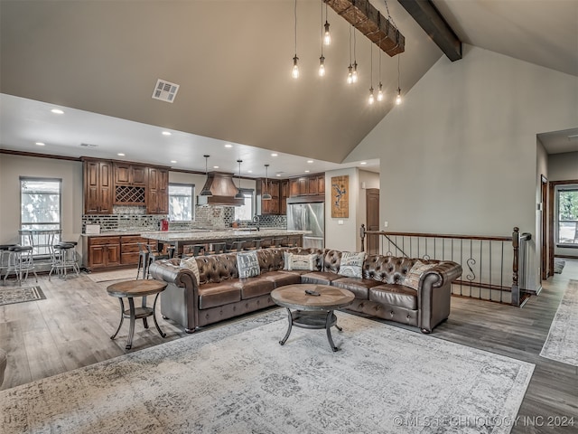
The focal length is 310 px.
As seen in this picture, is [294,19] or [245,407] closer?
[245,407]

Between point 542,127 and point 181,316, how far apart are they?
244 inches

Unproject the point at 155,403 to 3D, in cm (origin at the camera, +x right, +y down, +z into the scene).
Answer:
(-98, 137, 227)

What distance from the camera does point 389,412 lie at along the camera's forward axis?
216cm

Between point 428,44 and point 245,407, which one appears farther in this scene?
point 428,44

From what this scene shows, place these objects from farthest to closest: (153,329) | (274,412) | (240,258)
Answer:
1. (240,258)
2. (153,329)
3. (274,412)

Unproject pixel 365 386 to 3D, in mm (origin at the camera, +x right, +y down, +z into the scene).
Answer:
(617, 1369, 2484)

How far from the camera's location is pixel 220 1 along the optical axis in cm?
354

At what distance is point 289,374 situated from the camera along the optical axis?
8.73 ft

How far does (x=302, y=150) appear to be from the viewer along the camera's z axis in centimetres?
684

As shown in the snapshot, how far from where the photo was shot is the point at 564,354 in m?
3.04

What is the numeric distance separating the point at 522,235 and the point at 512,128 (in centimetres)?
185

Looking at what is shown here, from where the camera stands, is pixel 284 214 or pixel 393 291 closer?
pixel 393 291

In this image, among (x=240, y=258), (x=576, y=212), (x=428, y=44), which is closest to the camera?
(x=240, y=258)

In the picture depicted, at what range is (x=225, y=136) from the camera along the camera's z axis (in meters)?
5.55

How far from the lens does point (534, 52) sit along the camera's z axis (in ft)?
15.2

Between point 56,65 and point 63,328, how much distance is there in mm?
3090

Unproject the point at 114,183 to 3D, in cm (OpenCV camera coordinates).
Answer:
(-445, -86, 783)

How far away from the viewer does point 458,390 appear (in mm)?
2436

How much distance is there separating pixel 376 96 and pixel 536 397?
5445 millimetres

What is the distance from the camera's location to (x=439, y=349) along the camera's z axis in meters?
3.15

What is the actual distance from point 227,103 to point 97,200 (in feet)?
15.9

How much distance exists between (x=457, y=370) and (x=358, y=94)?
503cm
